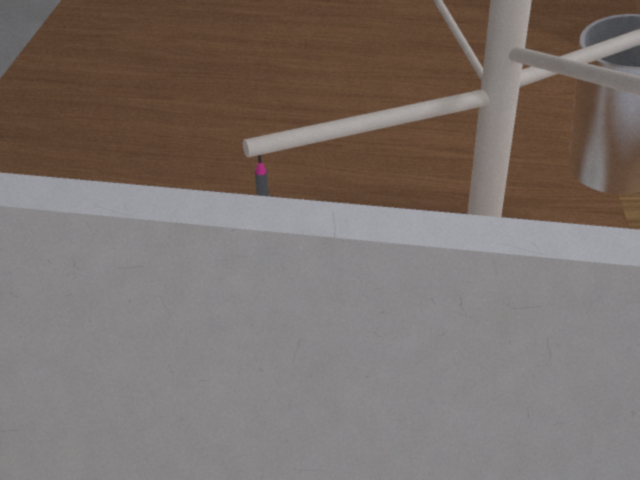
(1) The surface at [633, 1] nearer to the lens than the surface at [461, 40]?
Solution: Nope
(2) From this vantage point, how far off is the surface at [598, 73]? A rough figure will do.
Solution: From the lens, the surface at [598, 73] is about 501 mm away.
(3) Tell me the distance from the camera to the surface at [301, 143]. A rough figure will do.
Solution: The photo places the surface at [301, 143] at a depth of 560 mm.
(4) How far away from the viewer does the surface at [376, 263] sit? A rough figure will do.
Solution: From the viewpoint of this photo, the surface at [376, 263] is 348 mm away.
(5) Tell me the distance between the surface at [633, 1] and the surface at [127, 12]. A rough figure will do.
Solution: The Euclidean distance from the surface at [633, 1] to the surface at [127, 12] measures 590 mm.
